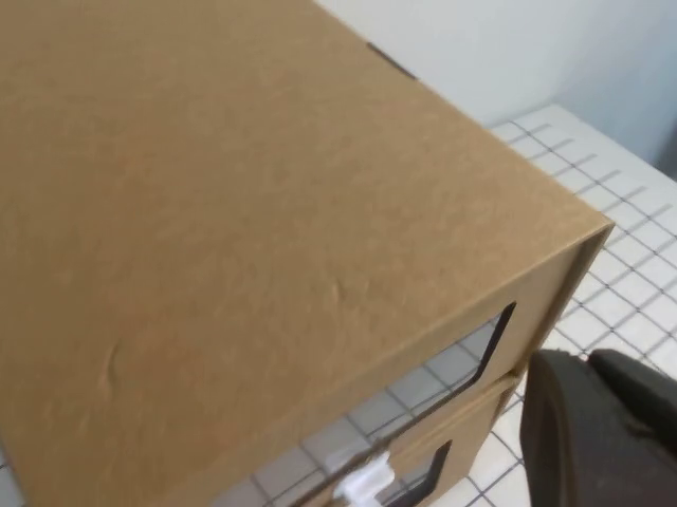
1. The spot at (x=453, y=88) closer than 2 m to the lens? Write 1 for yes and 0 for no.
1
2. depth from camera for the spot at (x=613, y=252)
approximately 0.674 m
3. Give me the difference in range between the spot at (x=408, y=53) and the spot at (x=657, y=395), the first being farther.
approximately 0.555 m
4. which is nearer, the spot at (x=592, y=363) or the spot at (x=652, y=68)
the spot at (x=592, y=363)
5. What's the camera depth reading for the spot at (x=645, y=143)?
approximately 1.097 m
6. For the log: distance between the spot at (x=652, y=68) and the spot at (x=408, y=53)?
approximately 0.499 m
